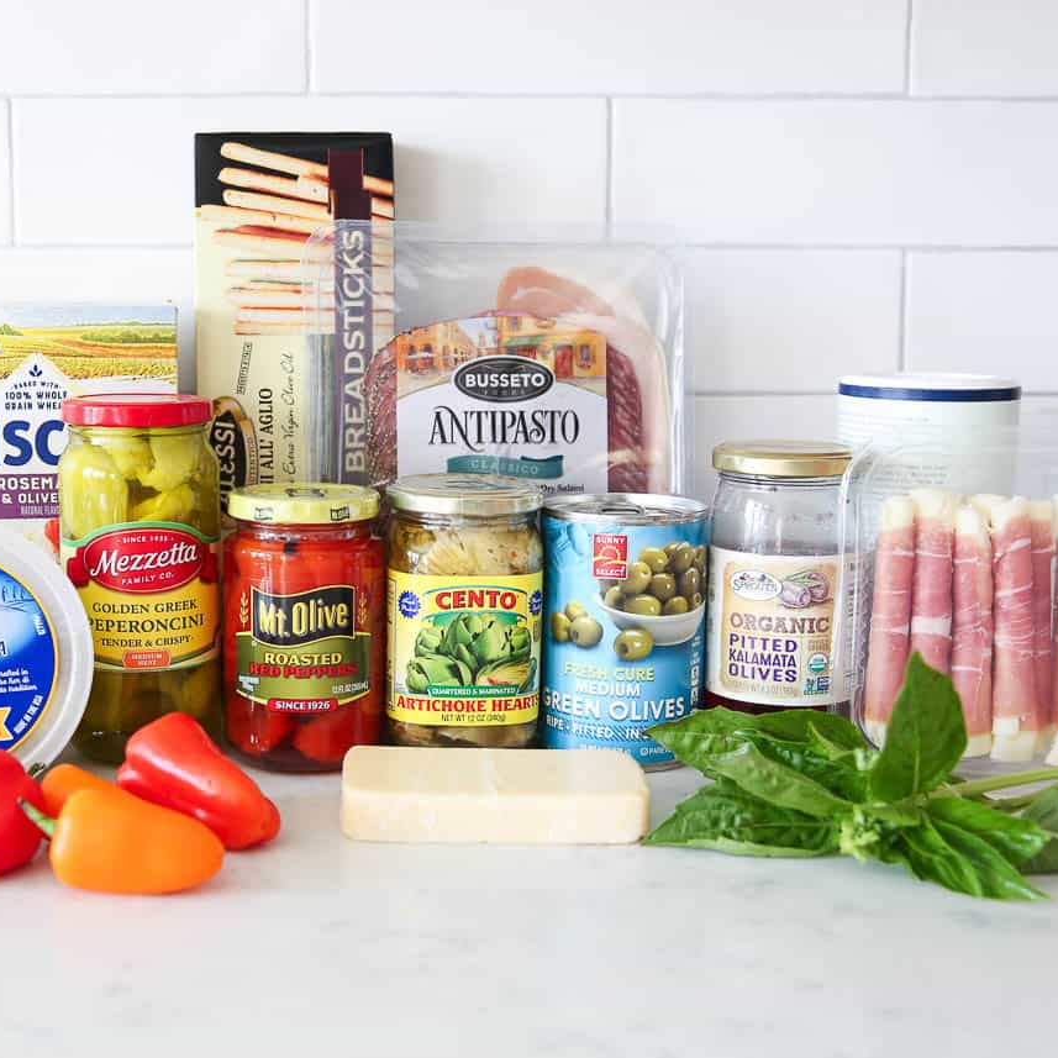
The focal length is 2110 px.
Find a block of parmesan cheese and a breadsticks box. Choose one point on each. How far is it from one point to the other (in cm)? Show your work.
Block of parmesan cheese: pixel (491, 796), depth: about 85.6 cm
Breadsticks box: pixel (277, 304), depth: about 100.7 cm
Gap across the image: about 23.4 cm
Depth gap = 100.7 - 85.6 = 15.1 cm
Straight-line distance = sqrt(gap across the image^2 + depth gap^2) = sqrt(23.4^2 + 15.1^2) = 27.8 cm
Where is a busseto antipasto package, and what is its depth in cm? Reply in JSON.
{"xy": [508, 361], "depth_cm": 99.7}
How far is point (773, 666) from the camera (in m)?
0.925
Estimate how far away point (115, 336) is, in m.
0.988
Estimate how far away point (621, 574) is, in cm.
91.7
